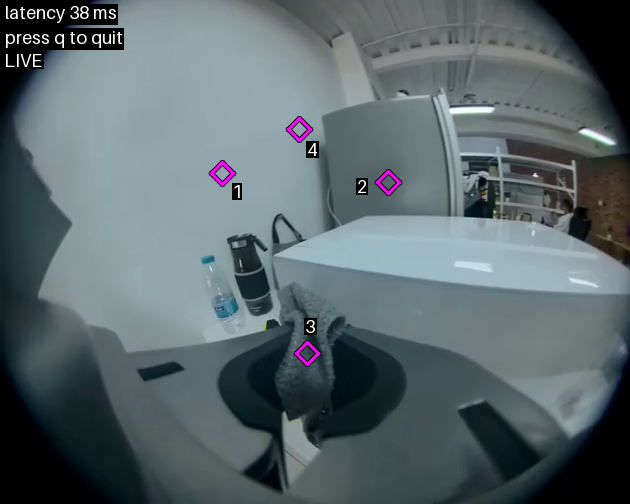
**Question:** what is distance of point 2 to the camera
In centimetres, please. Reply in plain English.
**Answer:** Somewhere near 54.5 centimetres.

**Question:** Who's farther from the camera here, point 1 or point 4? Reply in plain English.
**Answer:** My answer is point 4.

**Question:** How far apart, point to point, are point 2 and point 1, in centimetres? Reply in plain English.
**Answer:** Around 60.5 centimetres, point to point.

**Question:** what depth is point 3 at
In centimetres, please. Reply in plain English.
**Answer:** Its depth is about 7.7 centimetres.

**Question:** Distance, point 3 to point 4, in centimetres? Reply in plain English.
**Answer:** I get 84.9 centimetres.

